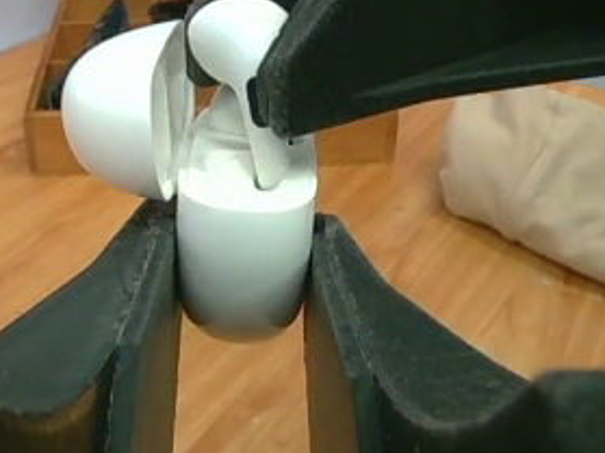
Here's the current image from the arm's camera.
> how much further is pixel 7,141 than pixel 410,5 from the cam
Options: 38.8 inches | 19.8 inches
19.8 inches
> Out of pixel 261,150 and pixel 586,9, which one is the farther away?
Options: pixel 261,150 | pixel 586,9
pixel 586,9
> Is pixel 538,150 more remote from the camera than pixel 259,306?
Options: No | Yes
Yes
